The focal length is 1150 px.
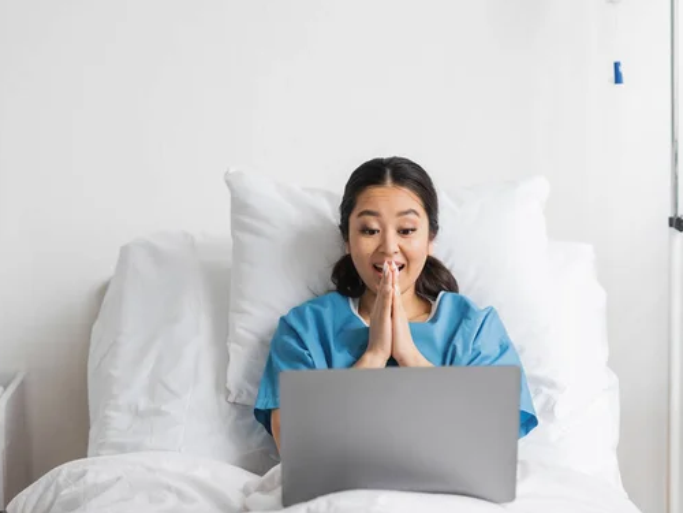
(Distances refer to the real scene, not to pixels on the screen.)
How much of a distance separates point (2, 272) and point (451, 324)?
1082mm

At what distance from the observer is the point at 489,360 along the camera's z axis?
2.12 metres

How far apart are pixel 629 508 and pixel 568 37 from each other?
1.23 metres

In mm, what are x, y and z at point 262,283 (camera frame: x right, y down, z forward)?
(-154, 54, 2261)

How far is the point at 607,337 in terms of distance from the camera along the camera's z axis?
8.92 feet

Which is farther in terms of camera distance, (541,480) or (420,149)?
(420,149)

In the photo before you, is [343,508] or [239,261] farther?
[239,261]

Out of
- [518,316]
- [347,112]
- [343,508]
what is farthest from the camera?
[347,112]

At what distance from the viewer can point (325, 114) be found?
2663 millimetres

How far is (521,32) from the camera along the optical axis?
2680mm

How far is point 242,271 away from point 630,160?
1016 millimetres

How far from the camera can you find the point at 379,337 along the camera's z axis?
2.05 meters

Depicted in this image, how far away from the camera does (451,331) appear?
2.16 m

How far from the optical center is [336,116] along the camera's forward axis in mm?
2665

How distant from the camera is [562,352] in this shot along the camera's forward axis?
2.26 m

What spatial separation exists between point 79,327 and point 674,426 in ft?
4.47

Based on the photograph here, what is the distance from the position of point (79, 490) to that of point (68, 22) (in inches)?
45.3

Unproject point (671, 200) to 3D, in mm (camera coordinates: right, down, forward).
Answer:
(746, -127, 2601)

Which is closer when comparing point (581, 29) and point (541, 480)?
point (541, 480)

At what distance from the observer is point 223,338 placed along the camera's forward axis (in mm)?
2321

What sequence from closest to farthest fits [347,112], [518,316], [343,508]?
1. [343,508]
2. [518,316]
3. [347,112]

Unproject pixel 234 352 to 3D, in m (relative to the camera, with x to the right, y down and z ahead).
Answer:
(-0.21, 0.18, 2.23)

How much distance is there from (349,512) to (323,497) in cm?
7
